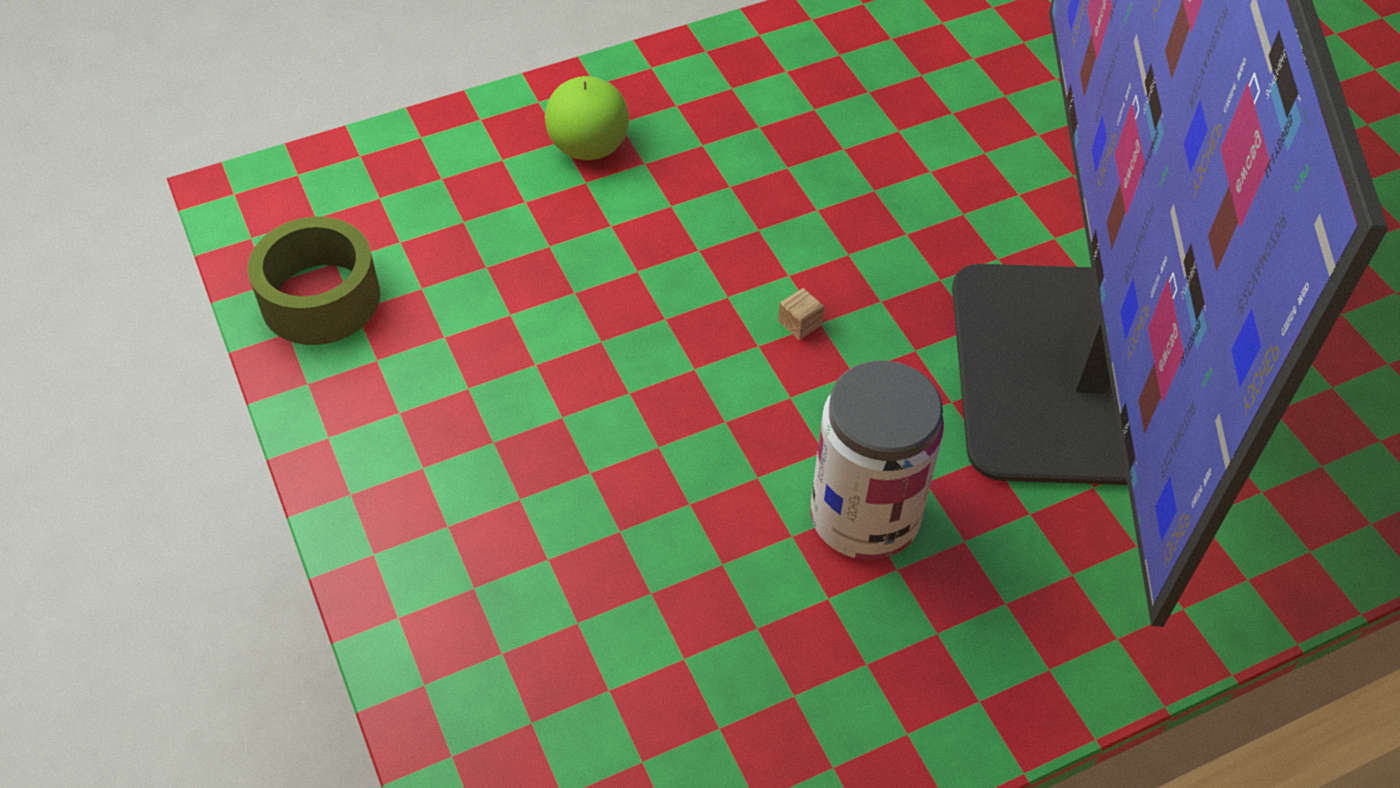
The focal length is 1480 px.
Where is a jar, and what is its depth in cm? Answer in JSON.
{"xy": [876, 459], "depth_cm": 100.5}
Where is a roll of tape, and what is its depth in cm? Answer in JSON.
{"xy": [305, 253], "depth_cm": 126.2}
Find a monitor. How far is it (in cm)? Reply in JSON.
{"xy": [1181, 267], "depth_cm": 90.0}
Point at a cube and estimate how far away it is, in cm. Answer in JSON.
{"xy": [801, 313], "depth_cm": 121.9}
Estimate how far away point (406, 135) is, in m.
1.375
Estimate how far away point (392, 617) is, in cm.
107.8
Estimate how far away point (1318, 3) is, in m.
1.504
